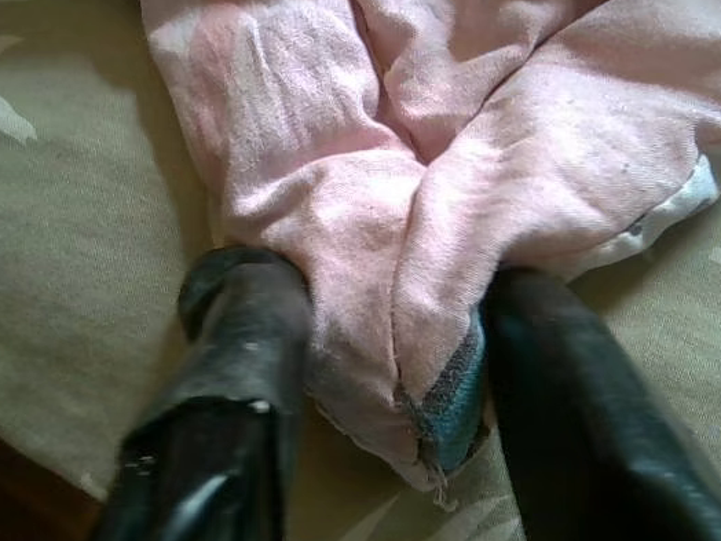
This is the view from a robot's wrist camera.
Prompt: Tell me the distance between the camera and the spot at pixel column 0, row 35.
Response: 133 mm

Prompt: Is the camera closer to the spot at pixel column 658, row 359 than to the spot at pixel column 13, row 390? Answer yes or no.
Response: yes

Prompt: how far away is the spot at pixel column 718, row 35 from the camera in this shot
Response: 100 mm

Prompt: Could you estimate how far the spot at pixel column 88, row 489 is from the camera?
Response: 131 mm

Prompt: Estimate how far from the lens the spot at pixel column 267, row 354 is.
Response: 65 mm

